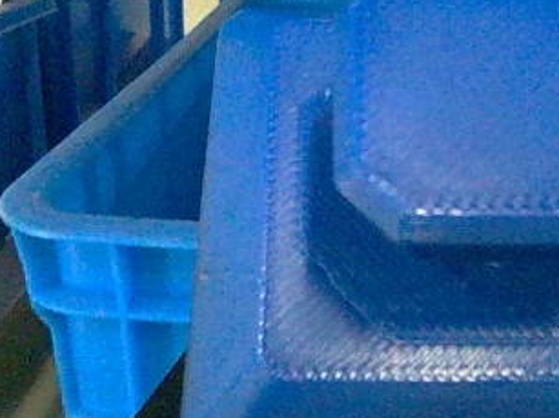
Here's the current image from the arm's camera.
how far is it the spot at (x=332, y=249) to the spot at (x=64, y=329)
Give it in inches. 7.7
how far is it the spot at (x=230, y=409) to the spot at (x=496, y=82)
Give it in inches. 1.4
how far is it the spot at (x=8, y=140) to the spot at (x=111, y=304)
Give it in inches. 14.3
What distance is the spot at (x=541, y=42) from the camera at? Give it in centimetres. 6.1
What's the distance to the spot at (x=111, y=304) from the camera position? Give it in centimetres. 22.7
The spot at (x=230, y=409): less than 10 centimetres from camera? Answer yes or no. Yes
